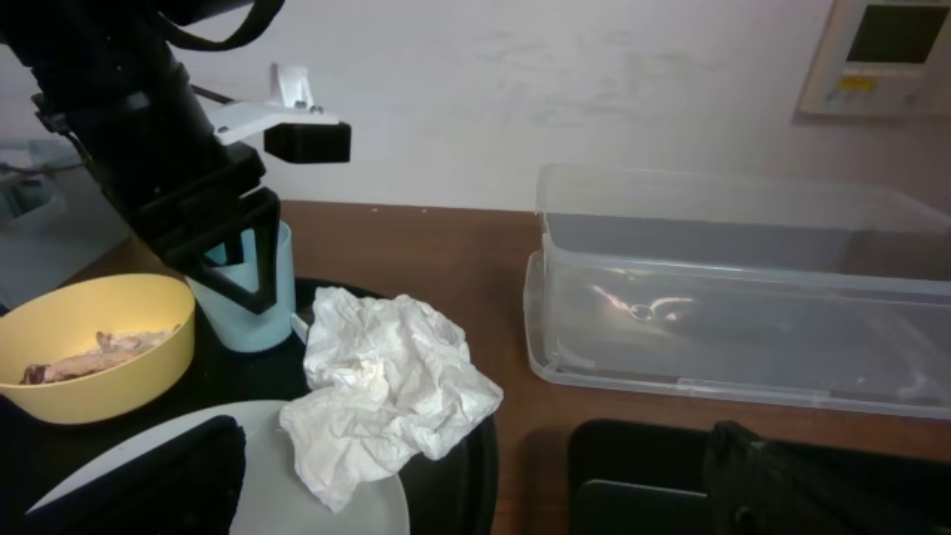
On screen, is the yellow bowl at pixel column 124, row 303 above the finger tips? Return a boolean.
True.
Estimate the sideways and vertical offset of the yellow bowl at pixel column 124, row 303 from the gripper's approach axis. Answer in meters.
Aligning the claw with the yellow bowl at pixel column 124, row 303 in the gripper's own frame takes 0.265 m to the left and 0.106 m down.
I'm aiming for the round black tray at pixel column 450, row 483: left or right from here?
Should be left.
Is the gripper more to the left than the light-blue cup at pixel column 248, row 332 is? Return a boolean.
False
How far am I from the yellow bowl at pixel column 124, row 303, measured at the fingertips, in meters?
0.375 m from the fingertips.
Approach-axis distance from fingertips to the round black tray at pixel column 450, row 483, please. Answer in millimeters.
120 mm along the approach axis.
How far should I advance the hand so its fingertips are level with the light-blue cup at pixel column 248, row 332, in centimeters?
22.5 cm ahead.
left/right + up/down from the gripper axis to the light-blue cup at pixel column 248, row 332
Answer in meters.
To center the light-blue cup at pixel column 248, row 332 on the tool axis, the gripper moves 0.163 m to the left and 0.118 m down.
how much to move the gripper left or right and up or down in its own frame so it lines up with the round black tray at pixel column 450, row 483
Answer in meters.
The gripper should go 0.012 m to the left and 0.149 m down.
